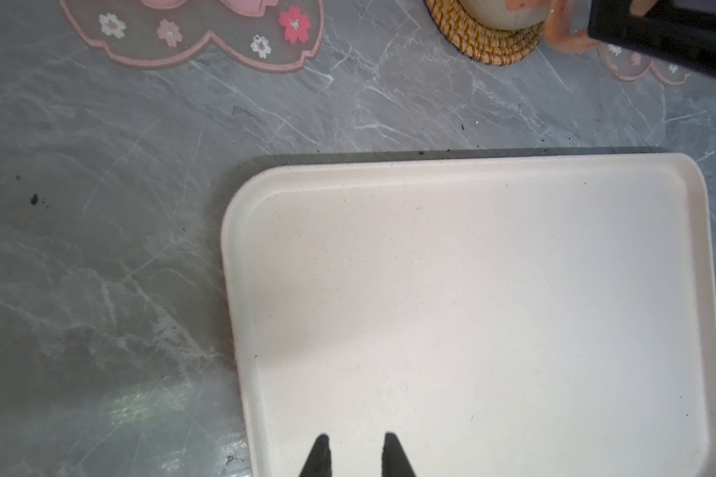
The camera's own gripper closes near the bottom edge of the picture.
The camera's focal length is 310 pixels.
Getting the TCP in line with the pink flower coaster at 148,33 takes 9.5 cm left and 11.6 cm up.
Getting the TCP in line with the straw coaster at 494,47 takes 9.4 cm right and 12.0 cm up.
